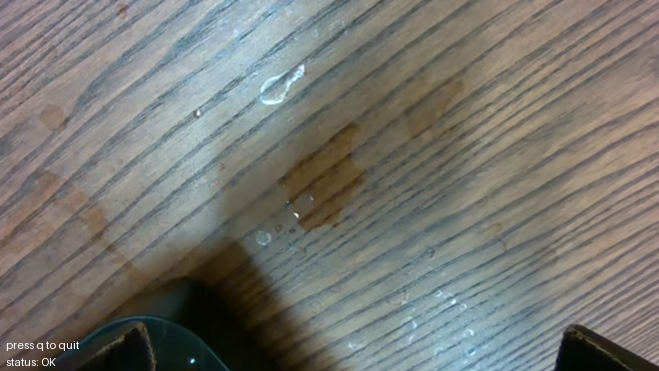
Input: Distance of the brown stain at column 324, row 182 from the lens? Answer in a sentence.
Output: From where the picture was taken, the brown stain at column 324, row 182 is about 17.5 centimetres away.
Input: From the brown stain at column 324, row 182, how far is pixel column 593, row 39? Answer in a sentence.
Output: Measured in 3D, the distance from the brown stain at column 324, row 182 to pixel column 593, row 39 is 12.2 centimetres.
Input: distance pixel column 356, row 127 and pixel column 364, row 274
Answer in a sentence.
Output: The 3D distance between pixel column 356, row 127 and pixel column 364, row 274 comes to 6.5 centimetres.
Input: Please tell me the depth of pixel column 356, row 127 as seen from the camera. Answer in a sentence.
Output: The distance between the camera and pixel column 356, row 127 comes out to 17.0 centimetres.
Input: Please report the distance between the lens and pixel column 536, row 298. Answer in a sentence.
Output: From where the picture was taken, pixel column 536, row 298 is about 18.9 centimetres away.
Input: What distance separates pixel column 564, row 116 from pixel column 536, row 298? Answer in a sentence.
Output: Pixel column 564, row 116 and pixel column 536, row 298 sit about 8.3 centimetres from each other.
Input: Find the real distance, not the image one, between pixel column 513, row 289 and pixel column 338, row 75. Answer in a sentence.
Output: The direct distance between pixel column 513, row 289 and pixel column 338, row 75 works out to 12.3 centimetres.
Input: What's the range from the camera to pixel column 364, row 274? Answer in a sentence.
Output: Looking through the camera, pixel column 364, row 274 is about 18.6 centimetres away.
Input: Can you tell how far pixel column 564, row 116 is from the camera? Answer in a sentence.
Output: Relative to the camera, pixel column 564, row 116 sits at a depth of 17.0 centimetres.
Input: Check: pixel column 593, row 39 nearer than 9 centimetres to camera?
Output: no
